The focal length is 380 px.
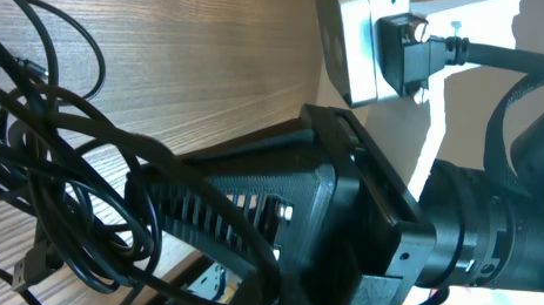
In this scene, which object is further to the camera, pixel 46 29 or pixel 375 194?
pixel 46 29

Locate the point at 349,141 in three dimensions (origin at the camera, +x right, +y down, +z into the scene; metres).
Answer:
(0.032, -0.005, 0.156)

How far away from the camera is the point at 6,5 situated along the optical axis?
0.837 ft

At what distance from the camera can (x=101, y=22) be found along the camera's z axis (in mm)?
326

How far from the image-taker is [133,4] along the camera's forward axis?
0.35m

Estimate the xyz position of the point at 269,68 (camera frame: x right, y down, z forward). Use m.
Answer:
(-0.004, -0.140, 0.635)

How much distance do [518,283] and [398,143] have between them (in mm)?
93

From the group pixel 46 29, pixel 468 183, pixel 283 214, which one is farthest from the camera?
pixel 46 29

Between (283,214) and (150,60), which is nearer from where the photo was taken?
(283,214)

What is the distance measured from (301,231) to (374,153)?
0.04 m

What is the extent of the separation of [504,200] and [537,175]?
0.02 metres

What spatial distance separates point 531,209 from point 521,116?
613mm

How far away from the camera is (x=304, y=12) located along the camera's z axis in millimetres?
707

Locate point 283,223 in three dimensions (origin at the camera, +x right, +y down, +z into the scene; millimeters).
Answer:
(4, 26, 140)

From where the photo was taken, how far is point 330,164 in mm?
137

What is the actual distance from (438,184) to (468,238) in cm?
2.5

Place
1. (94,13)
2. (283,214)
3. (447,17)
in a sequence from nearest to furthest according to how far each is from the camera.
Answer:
(447,17)
(283,214)
(94,13)

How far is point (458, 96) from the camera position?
757 millimetres

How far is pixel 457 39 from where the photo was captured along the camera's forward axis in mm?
117

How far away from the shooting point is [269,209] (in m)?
0.14

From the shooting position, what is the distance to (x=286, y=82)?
71.0 centimetres

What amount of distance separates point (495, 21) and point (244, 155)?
0.10m

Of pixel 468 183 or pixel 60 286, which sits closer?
pixel 468 183
